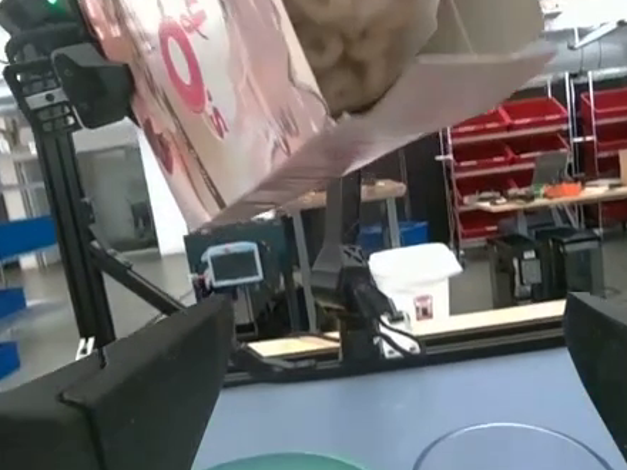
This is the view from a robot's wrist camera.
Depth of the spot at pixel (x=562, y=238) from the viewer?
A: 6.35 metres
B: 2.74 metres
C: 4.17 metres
B
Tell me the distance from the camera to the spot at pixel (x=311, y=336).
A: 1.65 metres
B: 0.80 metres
B
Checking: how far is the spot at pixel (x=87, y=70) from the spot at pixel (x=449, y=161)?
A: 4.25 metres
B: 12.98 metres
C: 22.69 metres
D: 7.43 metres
A
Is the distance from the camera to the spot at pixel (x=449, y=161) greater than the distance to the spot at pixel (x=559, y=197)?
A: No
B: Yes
B
